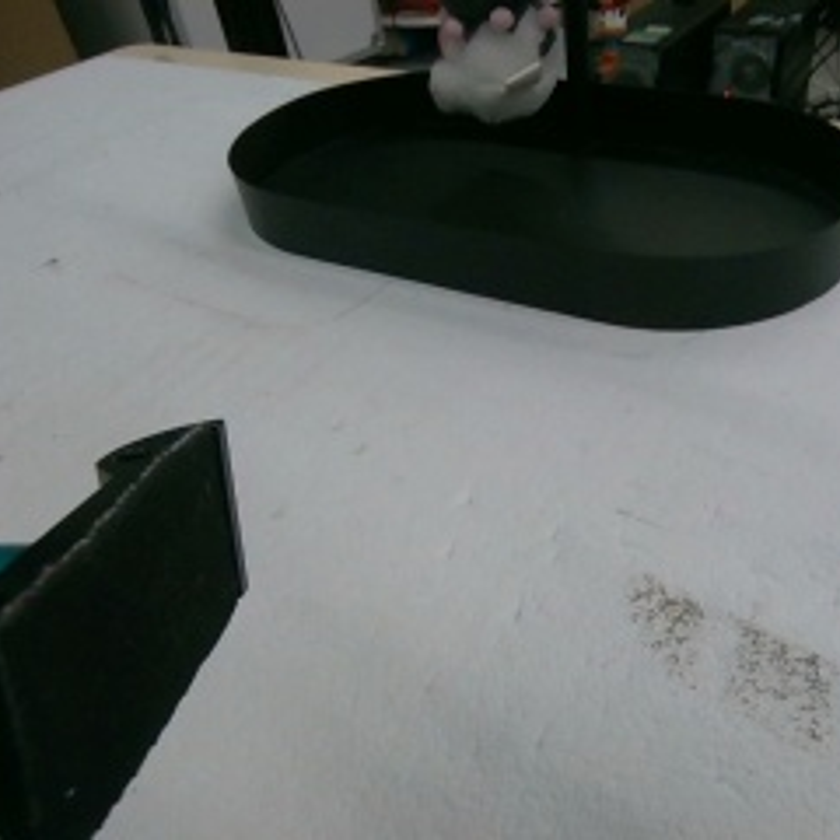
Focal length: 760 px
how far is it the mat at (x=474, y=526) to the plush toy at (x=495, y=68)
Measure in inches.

9.1 in

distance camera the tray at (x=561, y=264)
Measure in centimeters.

27.4 cm

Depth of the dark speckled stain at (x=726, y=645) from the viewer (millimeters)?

178 mm

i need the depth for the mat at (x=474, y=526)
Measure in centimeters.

21.3 cm

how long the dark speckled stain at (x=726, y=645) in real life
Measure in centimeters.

4.6 cm

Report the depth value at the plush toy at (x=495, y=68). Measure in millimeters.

346 mm

